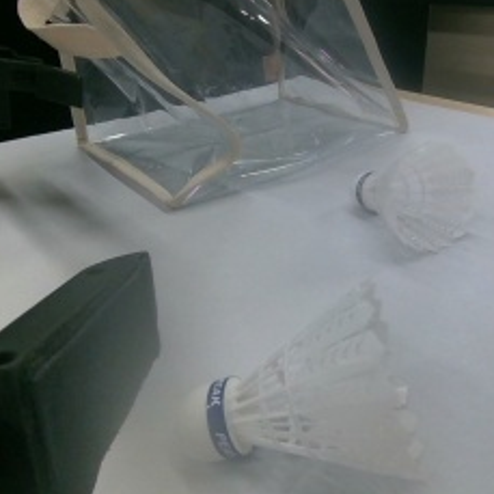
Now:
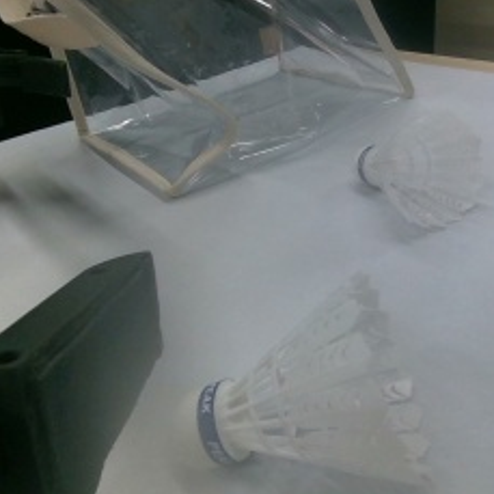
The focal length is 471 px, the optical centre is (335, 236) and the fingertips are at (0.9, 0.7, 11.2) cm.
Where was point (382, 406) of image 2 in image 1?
[391, 399]
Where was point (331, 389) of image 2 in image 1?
[343, 382]
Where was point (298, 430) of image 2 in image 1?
[304, 424]
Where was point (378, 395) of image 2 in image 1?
[387, 388]
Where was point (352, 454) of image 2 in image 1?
[357, 446]
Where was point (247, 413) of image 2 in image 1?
[256, 406]
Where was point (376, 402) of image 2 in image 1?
[385, 394]
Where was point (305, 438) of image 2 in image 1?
[310, 432]
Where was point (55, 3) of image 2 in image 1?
[82, 13]
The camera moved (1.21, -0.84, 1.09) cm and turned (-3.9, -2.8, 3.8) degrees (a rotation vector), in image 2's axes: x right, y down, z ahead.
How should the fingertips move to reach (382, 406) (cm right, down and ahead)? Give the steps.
In image 1: (391, 399)
Lens distortion: small
With the camera's turn undone = (391, 399) rotated by (3.9, 2.8, -3.8) degrees = (423, 360)
Shift in y = 360 - 406 = -46 px
Pixels from centre = 360 - 236 = 124 px
Depth = (focal length · move down - pixels from centre · move ahead) / shift = (471 · (-0.84) - 124 · 1.09) / (-46) = (-395.64 - 135.16) / (-46) = -530.8 / (-46) = 11.5 cm
Right of the camera = (x - centre x) · depth / focal length = (382 - 335) · 11.5 / 471 = 1.1 cm
Down from the camera = (y - centre y) · depth / focal length = (406 - 236) · 11.5 / 471 = 4.2 cm
Offset = (right, down, depth) - fingertips = (1.1, 4.2, 11.5) - (0.9, 0.7, 11.2) = (0.2, 3.5, 0.3) cm
Between the fingers? no
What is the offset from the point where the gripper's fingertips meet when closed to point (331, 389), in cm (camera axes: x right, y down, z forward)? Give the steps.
In image 1: (343, 382)
Lens distortion: small
With the camera's turn undone = (343, 382) rotated by (3.9, 2.8, -3.8) degrees = (374, 346)
Shift in x = 374 - 331 = 43 px
Pixels from centre = 374 - 335 = 39 px
Depth = (focal length · move right - pixels from centre · move ahead) / shift = (471 · 1.21 - 39 · 1.09) / 43 = (569.91 - 42.51) / 43 = 527.4 / 43 = 12.3 cm
Right of the camera = (x - centre x) · depth / focal length = (331 - 335) · 12.3 / 471 = -0.1 cm
Down from the camera = (y - centre y) · depth / focal length = (389 - 236) · 12.3 / 471 = 4.0 cm
Offset = (right, down, depth) - fingertips = (-0.1, 4.0, 12.3) - (0.9, 0.7, 11.2) = (-1.0, 3.3, 1.1) cm
Between the fingers? no
